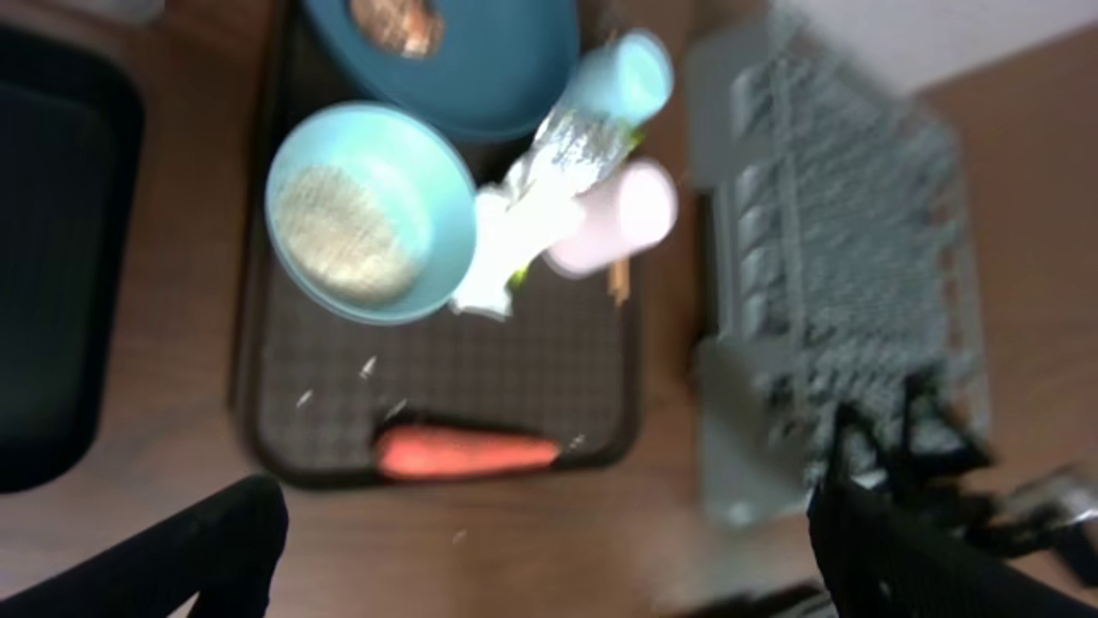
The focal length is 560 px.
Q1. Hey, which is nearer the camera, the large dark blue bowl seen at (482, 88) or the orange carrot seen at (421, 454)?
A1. orange carrot

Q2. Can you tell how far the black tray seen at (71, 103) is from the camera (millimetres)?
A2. 262

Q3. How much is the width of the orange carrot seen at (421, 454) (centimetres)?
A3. 3

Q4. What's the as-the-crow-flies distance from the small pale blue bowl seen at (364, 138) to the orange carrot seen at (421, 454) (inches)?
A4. 7

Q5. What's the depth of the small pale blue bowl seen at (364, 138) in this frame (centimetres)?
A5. 32

